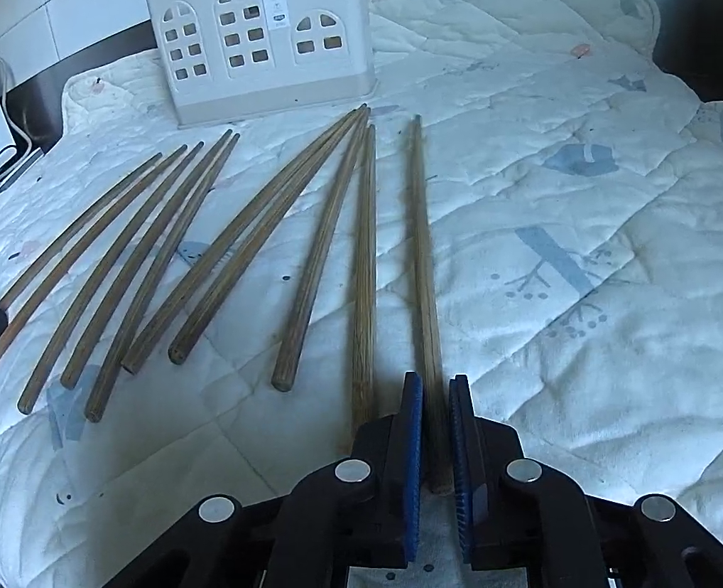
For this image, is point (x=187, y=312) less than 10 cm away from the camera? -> Nope
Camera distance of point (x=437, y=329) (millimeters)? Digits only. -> 146
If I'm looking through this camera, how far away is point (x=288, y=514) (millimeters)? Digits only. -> 66
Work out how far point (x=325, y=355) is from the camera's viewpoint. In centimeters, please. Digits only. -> 14.9
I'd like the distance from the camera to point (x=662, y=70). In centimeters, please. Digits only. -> 36.3
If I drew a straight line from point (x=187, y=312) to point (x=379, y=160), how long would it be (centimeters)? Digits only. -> 13.8
